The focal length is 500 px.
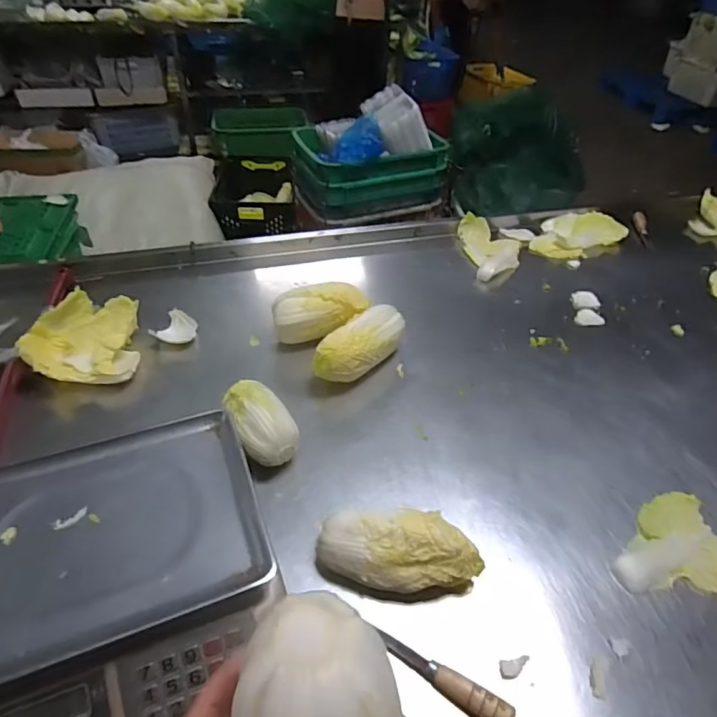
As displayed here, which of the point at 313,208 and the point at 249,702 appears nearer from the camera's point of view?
the point at 249,702

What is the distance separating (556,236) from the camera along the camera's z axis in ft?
3.78

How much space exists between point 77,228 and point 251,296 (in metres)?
0.90

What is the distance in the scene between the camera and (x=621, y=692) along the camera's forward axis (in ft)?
1.77

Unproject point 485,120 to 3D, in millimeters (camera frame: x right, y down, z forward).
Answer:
(597, -1119, 2306)

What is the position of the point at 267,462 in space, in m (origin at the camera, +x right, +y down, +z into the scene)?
(-0.125, 0.143, 0.688)

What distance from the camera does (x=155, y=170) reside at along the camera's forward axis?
228.4 centimetres

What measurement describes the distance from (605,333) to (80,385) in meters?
0.96

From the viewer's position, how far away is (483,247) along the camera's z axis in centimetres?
113.8

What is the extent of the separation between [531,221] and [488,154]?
4.058 feet

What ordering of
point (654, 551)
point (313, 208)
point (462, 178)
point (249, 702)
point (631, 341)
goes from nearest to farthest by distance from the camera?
point (249, 702)
point (654, 551)
point (631, 341)
point (313, 208)
point (462, 178)

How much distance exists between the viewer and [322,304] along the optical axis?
86.0 centimetres

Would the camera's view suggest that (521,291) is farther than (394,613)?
Yes

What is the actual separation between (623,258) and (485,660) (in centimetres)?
95.3

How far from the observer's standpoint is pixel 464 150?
2371 mm

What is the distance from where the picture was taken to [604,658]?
0.56m

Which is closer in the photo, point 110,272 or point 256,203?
point 110,272

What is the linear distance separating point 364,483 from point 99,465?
1.122 feet

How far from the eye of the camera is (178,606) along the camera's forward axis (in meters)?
0.50

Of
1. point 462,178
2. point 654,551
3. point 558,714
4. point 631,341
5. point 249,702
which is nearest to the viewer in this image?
point 249,702

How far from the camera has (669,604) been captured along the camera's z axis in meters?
0.60

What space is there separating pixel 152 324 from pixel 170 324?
0.04 m

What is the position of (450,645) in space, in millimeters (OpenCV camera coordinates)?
(106, 329, 576)
